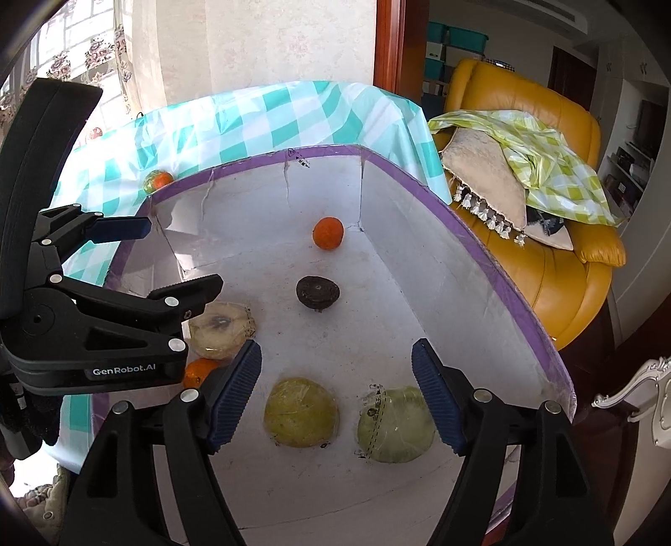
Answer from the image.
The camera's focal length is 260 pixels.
What would you say the width of the dark round fruit at (318,292) is?
A) 1.6cm B) 6.6cm C) 2.5cm D) 4.1cm
Answer: D)
How wide do my fingers need to spread to hold the orange at (327,234)?
A) 6.4cm B) 3.5cm C) 1.9cm D) 11.8cm
Answer: B)
Which one's nearer, the dark round fruit at (318,292) or the yellow armchair?
A) the dark round fruit B) the yellow armchair
Answer: A)
